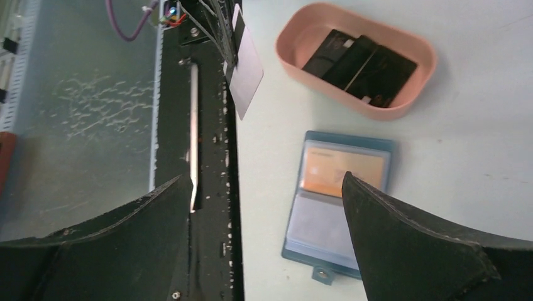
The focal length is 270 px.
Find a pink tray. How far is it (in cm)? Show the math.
Position in the image: (320, 17)
Edge pixels: (288, 22), (420, 90)
Size in pixels = sqrt((420 - 288)^2 + (90 - 22)^2) = 148 px
Real size ≈ 19.1 cm
Distance = focal length * real size / size in pixels = 270 * 19.1 / 148 = 34.8 cm
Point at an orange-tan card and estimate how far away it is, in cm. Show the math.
Position in the image: (328, 162)
Edge pixels: (304, 168), (382, 180)
Size in pixels = sqrt((382 - 304)^2 + (180 - 168)^2) = 79 px
Real size ≈ 8.9 cm
Distance = focal length * real size / size in pixels = 270 * 8.9 / 79 = 30.4 cm
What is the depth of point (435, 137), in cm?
31.1
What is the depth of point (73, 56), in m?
0.542
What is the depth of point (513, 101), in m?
0.299
